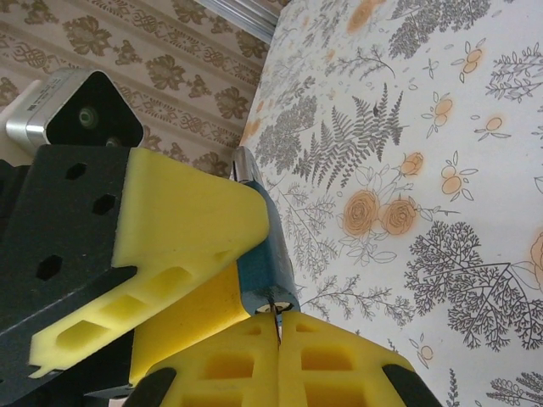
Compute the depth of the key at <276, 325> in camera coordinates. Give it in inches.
3 in
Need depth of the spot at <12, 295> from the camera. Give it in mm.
67 mm
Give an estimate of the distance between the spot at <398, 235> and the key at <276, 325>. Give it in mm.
176 mm
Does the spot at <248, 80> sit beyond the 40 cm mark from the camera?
Yes
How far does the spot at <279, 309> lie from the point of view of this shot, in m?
0.09 m
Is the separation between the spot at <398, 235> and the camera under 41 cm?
Yes
